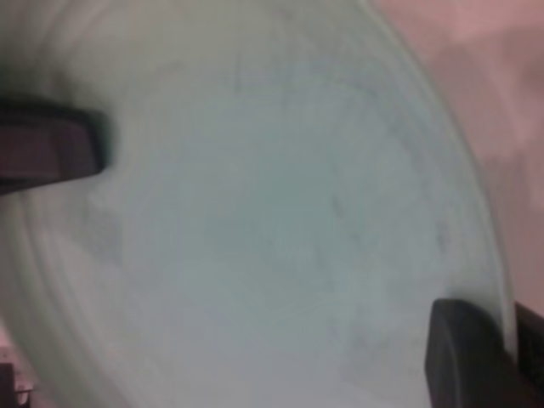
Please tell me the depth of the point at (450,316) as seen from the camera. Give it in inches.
4.4 inches from the camera.
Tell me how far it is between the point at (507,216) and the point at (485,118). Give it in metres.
It's about 0.041 metres.
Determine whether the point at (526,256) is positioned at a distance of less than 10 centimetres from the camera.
No.
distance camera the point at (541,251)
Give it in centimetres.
Maybe 18.6 centimetres.
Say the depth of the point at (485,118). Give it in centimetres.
20.9 centimetres, roughly.
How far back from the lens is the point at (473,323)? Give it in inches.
I'd estimate 4.4 inches.
